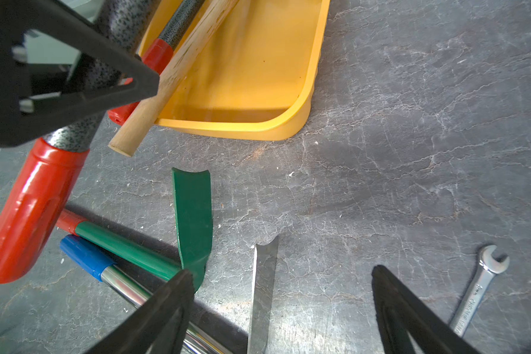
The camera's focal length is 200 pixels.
Taken left-right from the claw, the small wrench @ (490, 268) is located 18 centimetres right.
The lateral correction needed for the wooden handle @ (129, 136) is to the left.
The remaining forward travel before the fingers are even with the small wrench @ (490, 268) is 6 centimetres.
In the camera picture, the vertical way to aim at the wooden handle @ (129, 136) is up.
Counting only the direction the gripper points, the wooden handle @ (129, 136) is ahead of the jaw tips by 14 centimetres.
